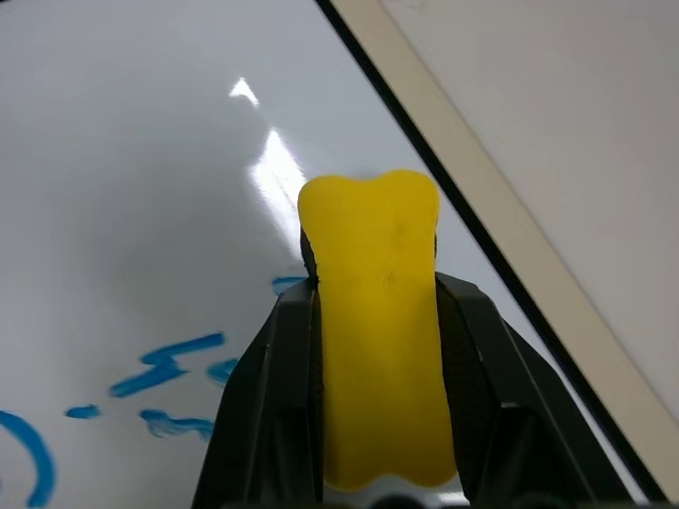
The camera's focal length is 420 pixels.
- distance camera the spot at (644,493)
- 4.2 inches
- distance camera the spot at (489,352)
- 2.7 inches
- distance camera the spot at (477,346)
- 2.8 inches
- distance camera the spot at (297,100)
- 4.6 inches
